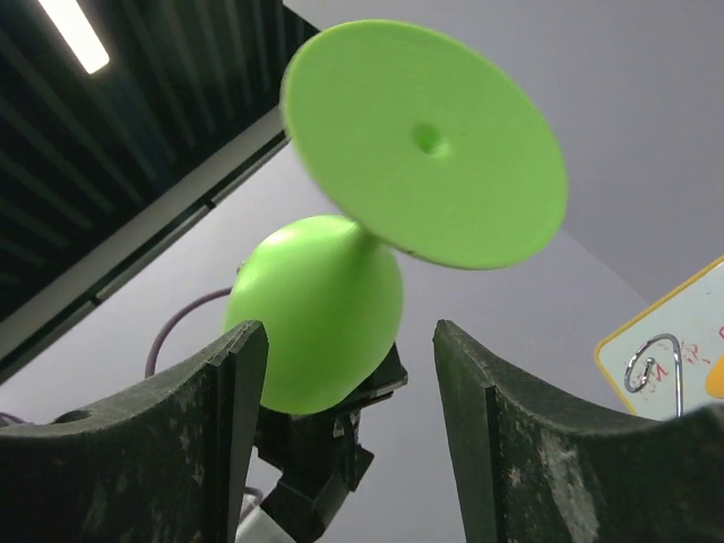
I want to know how far the point at (x=267, y=113) is from the bowl @ (x=317, y=311).
A) 258.1 in
B) 122.3 in
B) 122.3 in
Need depth of the bowl @ (x=317, y=311) from the camera.
A) 10.9 in
B) 6.4 in
C) 3.8 in
B) 6.4 in
Given the point at (x=381, y=497) and the rack @ (x=656, y=368), return the one farther from the camera.
A) the point at (x=381, y=497)
B) the rack @ (x=656, y=368)
A) the point at (x=381, y=497)
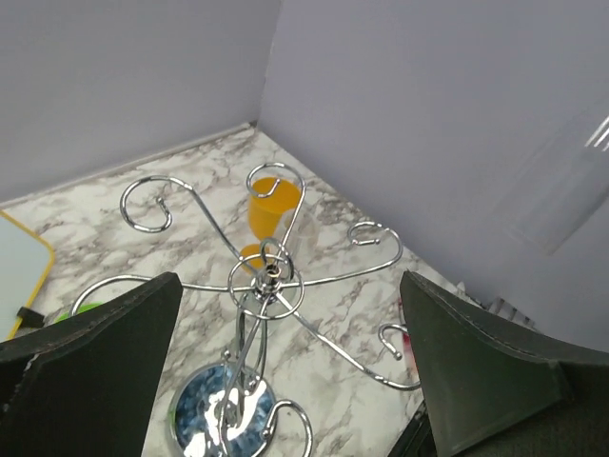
I want to know how far the rack @ (x=271, y=276) is from the point at (x=579, y=59).
A) 22.8 in
B) 83.5 in
C) 43.6 in
D) 11.9 in
A) 22.8 in
Need depth of the point at (x=312, y=19) from the camera.
A) 148.5 in
B) 52.5 in
C) 88.3 in
D) 31.2 in
D) 31.2 in
Given the point at (x=579, y=59) and the rack @ (x=271, y=276), return the one farther from the camera.
A) the point at (x=579, y=59)
B) the rack @ (x=271, y=276)
A) the point at (x=579, y=59)
